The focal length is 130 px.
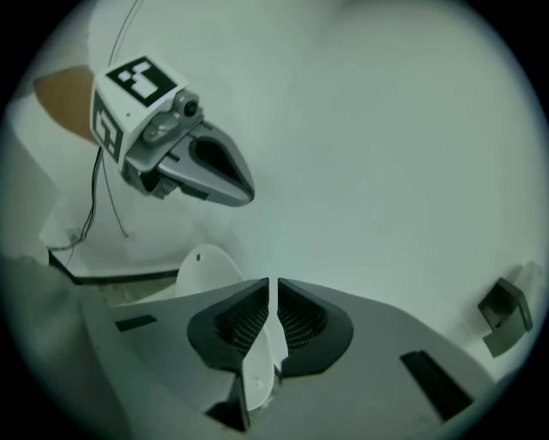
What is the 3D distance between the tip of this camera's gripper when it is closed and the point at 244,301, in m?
0.04

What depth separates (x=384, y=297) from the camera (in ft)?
0.80

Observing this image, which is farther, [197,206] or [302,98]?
[197,206]

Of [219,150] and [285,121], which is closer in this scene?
[219,150]

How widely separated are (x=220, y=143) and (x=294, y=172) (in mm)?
284

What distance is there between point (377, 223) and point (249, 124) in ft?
1.88

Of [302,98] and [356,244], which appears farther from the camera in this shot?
[302,98]

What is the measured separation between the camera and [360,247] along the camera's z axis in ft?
0.95

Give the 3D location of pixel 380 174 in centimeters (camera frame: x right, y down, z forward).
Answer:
(26.6, -10.5, 26.6)

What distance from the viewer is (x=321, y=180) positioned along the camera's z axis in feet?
1.13

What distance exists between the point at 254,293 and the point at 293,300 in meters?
0.03

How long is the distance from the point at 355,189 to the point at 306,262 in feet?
0.80

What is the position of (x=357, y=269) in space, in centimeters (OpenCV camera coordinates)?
(21.5, 13.8, 29.3)

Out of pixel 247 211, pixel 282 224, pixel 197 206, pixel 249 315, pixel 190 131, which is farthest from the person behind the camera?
pixel 197 206

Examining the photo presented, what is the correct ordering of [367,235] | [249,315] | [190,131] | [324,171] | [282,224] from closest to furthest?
1. [249,315]
2. [190,131]
3. [367,235]
4. [324,171]
5. [282,224]

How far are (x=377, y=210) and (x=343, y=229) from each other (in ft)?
0.33

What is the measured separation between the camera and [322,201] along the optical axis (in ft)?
1.13

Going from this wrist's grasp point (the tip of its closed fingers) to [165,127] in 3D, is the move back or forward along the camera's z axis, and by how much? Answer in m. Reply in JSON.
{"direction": "back", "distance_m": 0.024}

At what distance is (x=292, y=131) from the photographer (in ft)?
1.26

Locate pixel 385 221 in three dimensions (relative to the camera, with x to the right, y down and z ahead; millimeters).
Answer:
(271, 12, 262)

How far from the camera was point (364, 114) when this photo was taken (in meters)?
0.27

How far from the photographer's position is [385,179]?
0.26 m

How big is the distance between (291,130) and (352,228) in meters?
0.36

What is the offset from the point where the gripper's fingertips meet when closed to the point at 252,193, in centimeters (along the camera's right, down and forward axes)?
(-1.9, -8.0, 4.5)

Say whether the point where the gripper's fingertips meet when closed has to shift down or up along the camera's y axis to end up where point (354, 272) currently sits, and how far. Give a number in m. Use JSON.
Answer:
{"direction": "down", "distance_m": 0.095}

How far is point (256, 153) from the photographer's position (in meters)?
0.46

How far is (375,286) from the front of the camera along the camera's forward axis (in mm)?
262
